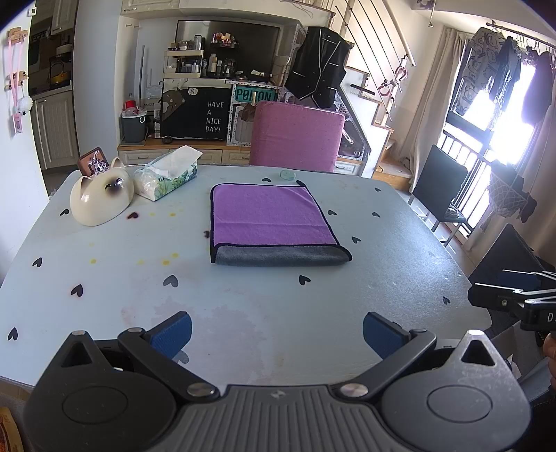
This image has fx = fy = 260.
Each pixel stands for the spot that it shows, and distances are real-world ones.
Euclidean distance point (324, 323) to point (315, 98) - 2055mm.
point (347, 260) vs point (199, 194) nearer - Point (347, 260).
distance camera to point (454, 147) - 2285mm.
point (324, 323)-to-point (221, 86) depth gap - 1352mm.
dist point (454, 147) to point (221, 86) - 2558mm.
